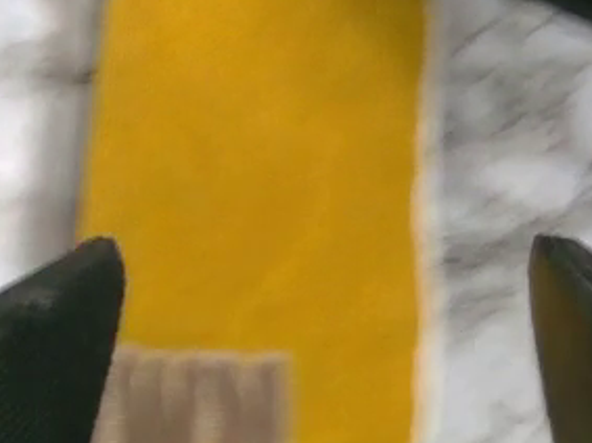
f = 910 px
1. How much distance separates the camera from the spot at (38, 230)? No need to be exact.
26 cm
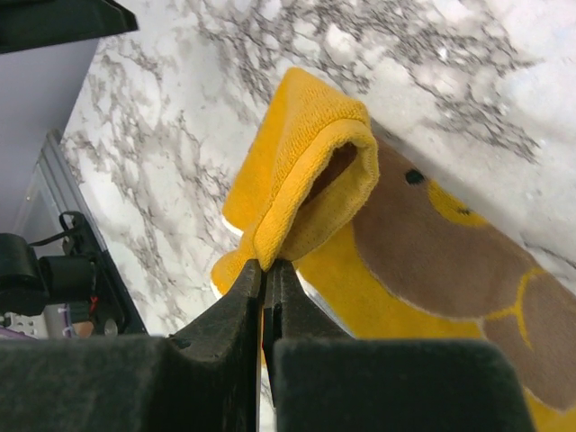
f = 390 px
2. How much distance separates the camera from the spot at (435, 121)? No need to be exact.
25 cm
